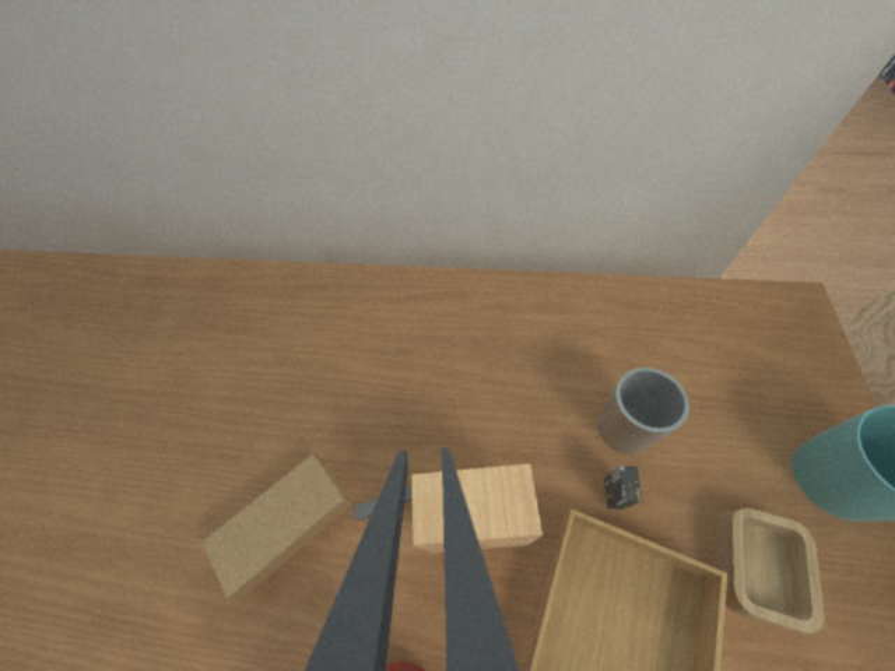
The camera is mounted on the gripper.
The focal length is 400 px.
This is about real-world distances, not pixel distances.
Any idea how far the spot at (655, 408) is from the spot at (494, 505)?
around 8.6 inches
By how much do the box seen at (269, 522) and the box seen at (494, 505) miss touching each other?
around 3.2 inches
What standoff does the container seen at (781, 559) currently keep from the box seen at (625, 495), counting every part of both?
around 3.3 inches
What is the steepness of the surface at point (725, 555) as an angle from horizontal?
around 90 degrees
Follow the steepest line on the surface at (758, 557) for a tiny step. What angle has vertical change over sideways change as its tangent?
around 0 degrees
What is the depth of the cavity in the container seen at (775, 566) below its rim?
around 0.9 inches
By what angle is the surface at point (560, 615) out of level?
around 0 degrees
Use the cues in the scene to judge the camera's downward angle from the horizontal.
around 59 degrees
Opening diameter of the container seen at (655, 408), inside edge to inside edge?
around 2.2 inches
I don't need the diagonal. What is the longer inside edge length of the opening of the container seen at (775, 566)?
around 2.7 inches
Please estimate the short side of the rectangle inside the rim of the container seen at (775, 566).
around 1.9 inches
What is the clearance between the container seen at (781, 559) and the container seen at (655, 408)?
around 3.3 inches
